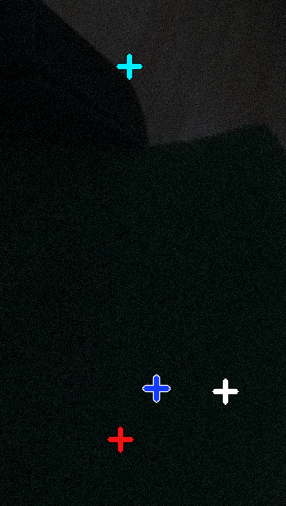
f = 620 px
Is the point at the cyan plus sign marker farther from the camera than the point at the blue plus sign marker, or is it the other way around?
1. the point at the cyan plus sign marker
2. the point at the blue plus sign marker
1
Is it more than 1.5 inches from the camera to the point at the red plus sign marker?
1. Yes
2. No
1
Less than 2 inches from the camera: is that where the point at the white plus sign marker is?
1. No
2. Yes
1
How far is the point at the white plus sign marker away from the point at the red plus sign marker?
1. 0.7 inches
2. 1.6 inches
1
